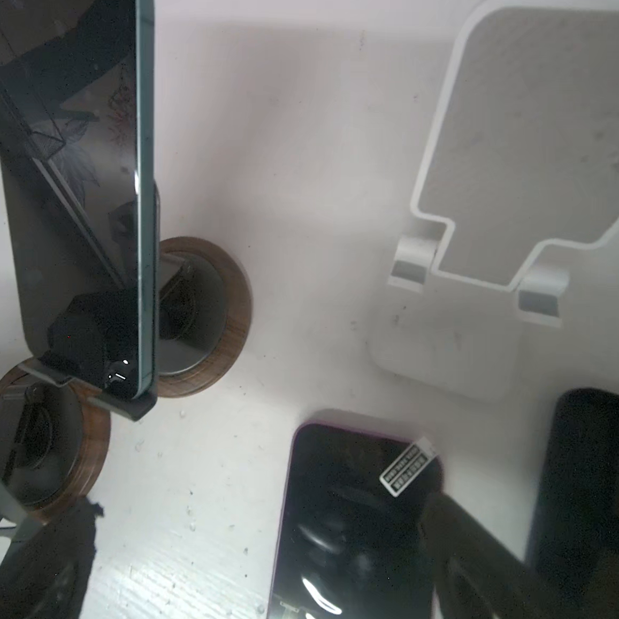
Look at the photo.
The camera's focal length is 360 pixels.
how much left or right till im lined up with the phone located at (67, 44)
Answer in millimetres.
62 millimetres to the left
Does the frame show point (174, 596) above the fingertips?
no
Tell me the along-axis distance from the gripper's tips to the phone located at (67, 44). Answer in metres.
0.080 metres
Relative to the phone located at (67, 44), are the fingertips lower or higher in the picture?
lower
